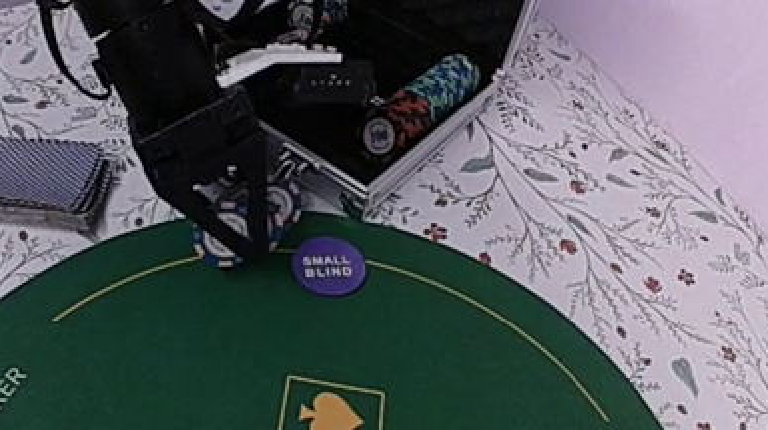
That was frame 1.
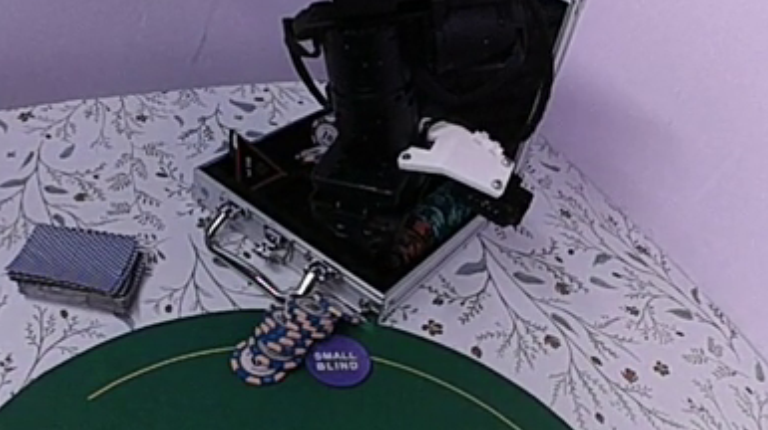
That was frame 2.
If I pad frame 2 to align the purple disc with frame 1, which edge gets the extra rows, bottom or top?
Bottom.

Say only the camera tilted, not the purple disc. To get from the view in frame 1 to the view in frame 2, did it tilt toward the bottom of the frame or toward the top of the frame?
Toward the top of the frame.

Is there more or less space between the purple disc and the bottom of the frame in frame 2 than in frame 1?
Less.

